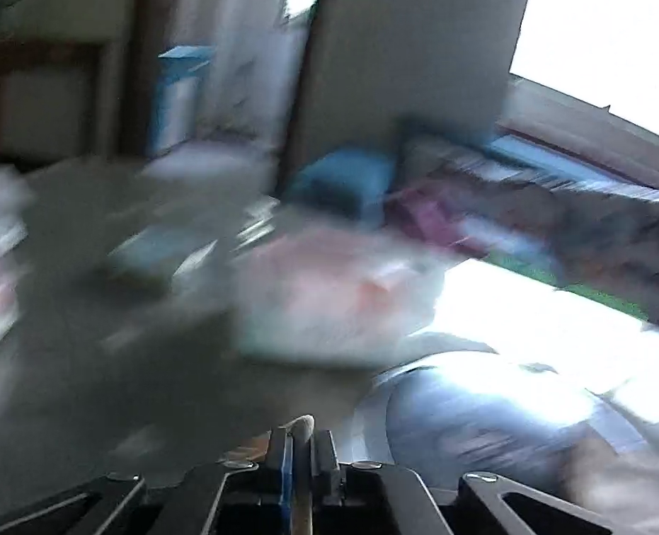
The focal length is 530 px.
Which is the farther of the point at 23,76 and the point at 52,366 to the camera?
the point at 23,76

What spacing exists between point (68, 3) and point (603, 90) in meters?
2.691

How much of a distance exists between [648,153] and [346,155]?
1790 millimetres

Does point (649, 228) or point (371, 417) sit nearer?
point (371, 417)

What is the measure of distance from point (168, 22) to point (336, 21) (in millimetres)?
861

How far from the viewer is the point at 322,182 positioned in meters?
1.284

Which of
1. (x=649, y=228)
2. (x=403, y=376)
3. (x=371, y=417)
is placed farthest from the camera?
(x=649, y=228)

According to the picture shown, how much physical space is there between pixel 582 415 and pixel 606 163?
2.153 meters

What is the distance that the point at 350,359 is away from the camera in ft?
1.133

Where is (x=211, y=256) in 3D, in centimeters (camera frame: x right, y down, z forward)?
(-10.8, -1.1, 47.3)

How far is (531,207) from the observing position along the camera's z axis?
175.3 centimetres

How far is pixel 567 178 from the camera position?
1813 millimetres

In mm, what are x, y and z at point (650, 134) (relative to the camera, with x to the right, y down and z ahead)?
(1694, -734, 2312)

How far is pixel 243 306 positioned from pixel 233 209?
284 millimetres

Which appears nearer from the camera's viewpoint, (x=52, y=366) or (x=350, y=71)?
(x=52, y=366)

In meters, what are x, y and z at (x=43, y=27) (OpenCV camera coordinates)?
(-1.322, -1.171, 2.008)

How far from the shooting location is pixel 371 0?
1.810 meters

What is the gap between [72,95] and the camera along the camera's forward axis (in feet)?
6.843

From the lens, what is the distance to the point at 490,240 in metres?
1.593

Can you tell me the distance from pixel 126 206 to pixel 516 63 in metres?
1.753

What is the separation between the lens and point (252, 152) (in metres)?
3.739

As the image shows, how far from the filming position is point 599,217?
1.722m

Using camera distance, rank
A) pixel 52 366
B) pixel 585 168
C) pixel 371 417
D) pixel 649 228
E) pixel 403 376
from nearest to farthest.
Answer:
pixel 52 366
pixel 371 417
pixel 403 376
pixel 649 228
pixel 585 168
